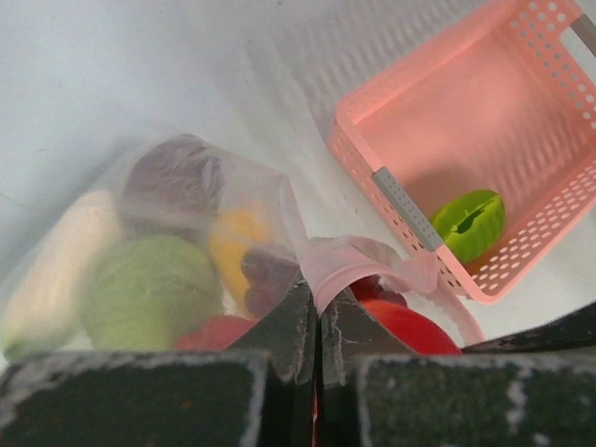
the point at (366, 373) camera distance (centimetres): 4
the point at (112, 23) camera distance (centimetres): 43
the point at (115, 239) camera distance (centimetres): 39
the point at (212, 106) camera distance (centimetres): 43
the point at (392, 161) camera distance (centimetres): 45
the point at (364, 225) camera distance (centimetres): 44
